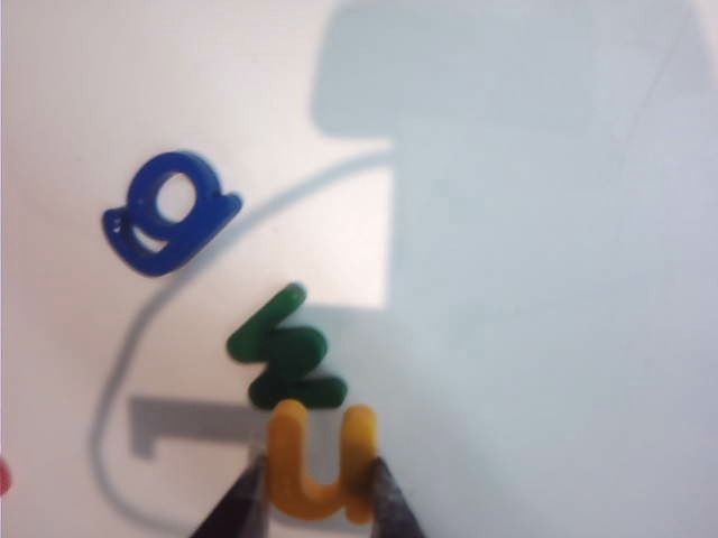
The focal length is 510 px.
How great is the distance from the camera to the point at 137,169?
0.411 feet

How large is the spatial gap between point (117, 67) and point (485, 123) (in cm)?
8.6

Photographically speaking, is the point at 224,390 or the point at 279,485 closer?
the point at 279,485

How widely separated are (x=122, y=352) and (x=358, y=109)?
8.9 cm

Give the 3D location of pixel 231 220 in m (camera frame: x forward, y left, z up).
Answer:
(0.124, 0.032, 0.011)

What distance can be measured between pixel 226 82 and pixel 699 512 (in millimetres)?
151

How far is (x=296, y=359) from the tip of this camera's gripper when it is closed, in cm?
3.3

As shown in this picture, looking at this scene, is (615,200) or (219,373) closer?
(615,200)

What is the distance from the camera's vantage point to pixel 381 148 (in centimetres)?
11.5

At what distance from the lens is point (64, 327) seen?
5.42 inches

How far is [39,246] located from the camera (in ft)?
0.439

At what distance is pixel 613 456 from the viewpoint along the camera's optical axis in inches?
4.82

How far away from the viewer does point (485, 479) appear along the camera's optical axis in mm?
129

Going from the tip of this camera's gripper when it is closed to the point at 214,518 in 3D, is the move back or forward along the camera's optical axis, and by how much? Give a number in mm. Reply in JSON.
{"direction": "back", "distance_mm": 18}

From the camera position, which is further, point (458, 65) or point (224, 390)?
point (224, 390)

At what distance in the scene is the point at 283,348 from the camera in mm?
125

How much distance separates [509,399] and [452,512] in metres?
0.035

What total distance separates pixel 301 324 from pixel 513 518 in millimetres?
73

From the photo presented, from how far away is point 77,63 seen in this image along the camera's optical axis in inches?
4.80

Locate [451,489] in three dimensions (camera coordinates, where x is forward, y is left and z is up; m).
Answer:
(0.131, -0.022, -0.057)

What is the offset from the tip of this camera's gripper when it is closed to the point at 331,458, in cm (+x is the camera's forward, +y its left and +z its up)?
(3.8, 0.0, -1.3)

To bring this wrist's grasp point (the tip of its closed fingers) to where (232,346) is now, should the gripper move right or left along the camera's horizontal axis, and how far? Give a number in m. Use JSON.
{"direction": "left", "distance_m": 0.025}

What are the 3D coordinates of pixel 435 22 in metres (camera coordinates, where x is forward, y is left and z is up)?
(0.108, -0.015, 0.052)

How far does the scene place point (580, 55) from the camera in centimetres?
10.5

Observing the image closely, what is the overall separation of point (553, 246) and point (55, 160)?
4.81 inches
